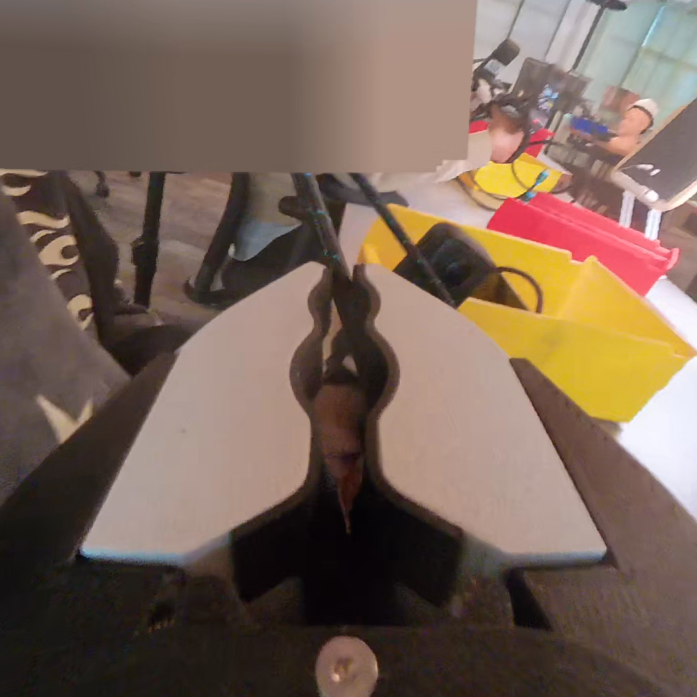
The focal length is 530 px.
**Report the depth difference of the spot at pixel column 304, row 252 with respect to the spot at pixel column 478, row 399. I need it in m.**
0.951 m

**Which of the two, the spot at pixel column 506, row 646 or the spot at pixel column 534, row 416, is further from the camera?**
the spot at pixel column 534, row 416

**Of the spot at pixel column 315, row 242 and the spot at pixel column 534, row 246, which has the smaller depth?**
the spot at pixel column 534, row 246

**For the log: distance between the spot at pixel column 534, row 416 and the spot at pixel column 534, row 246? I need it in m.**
0.605 m

